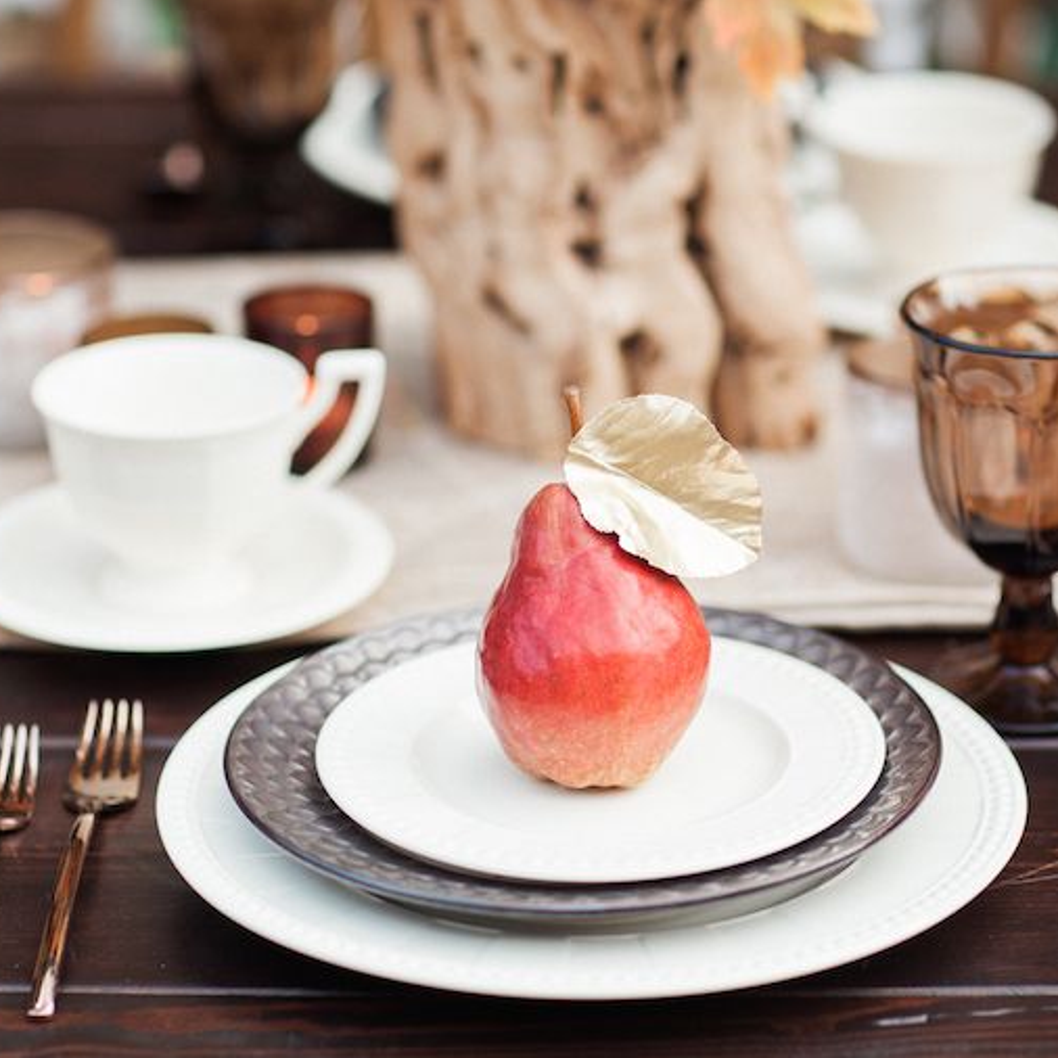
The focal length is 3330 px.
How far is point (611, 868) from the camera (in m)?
0.95
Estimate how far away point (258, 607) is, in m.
1.23
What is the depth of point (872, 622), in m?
1.23
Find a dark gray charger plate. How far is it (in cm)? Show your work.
Position in the image: (538, 904)
Opposite edges: (231, 785), (921, 797)
Size in pixels = sqrt((921 - 231)**2 + (797 - 785)**2) = 690 px
True size ~ 20.6 cm
Depth = focal length * true size / size in pixels = 3330 * 20.6 / 690 = 99.4 cm
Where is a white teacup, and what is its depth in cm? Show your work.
Position in the image: (191, 452)
Opposite edges: (74, 498), (383, 373)
Size in pixels = sqrt((383 - 74)**2 + (498 - 373)**2) = 333 px
True size ~ 12.3 cm
Depth = focal length * true size / size in pixels = 3330 * 12.3 / 333 = 123.0 cm
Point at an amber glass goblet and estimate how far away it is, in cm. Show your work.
Position in the image: (1031, 461)
Opposite edges: (1031, 268), (1031, 732)
Size in pixels = 732 - 268 = 464 px
True size ~ 16.0 cm
Depth = focal length * true size / size in pixels = 3330 * 16.0 / 464 = 114.8 cm
